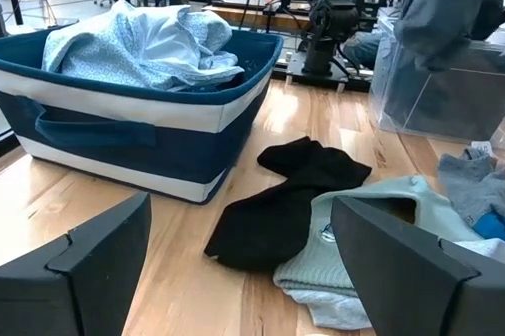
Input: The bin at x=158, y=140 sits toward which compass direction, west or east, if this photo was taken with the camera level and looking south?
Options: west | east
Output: east
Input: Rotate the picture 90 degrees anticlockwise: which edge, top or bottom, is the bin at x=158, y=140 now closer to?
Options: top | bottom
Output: bottom
